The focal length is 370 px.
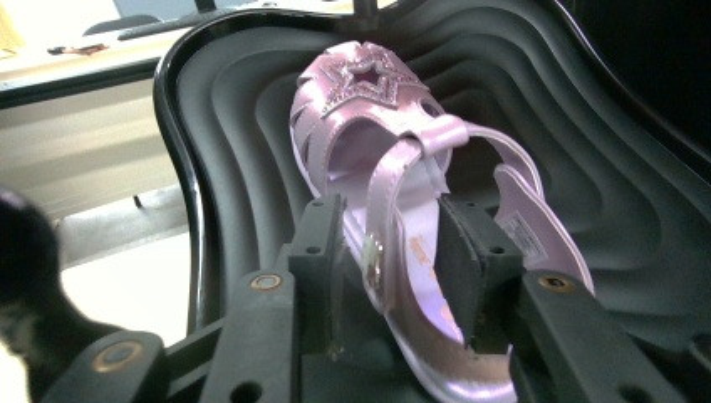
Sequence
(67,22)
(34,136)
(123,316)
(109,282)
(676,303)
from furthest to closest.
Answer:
(67,22), (34,136), (109,282), (123,316), (676,303)

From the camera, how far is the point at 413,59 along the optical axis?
0.244 m

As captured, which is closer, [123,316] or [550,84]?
[550,84]

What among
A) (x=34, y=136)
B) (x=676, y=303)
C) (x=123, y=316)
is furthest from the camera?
(x=34, y=136)

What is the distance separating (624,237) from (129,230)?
180.6 centimetres

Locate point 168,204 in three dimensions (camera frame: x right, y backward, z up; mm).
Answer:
(-887, -1715, -10)

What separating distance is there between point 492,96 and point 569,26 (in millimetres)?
77

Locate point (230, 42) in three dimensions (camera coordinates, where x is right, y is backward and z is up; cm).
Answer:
(-8.1, -23.5, 10.3)

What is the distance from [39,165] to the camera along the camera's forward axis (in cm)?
101.6

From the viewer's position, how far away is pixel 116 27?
4.581ft

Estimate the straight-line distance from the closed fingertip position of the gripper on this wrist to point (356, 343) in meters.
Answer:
0.066

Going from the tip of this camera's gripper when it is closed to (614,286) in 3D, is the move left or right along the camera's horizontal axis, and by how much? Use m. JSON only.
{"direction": "right", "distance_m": 0.108}

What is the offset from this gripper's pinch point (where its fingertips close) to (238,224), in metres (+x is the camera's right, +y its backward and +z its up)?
(-0.069, -0.070, -0.004)

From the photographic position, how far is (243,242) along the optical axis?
0.588ft

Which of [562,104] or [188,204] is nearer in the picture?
[188,204]

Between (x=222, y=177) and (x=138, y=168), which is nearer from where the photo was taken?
(x=222, y=177)

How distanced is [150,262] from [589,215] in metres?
0.402

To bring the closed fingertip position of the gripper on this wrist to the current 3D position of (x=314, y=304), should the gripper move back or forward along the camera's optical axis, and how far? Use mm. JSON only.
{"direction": "back", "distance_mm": 36}

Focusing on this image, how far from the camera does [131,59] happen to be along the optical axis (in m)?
0.903

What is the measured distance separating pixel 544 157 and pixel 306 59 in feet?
0.520

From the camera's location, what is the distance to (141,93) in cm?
90.2

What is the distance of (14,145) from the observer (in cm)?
97.2

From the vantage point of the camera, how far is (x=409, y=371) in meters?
0.144

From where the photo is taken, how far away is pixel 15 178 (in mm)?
1038

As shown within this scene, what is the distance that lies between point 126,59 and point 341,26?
90.8 centimetres

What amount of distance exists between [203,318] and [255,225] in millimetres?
49

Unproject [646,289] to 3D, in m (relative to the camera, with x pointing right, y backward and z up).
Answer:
(0.132, -0.164, -0.040)
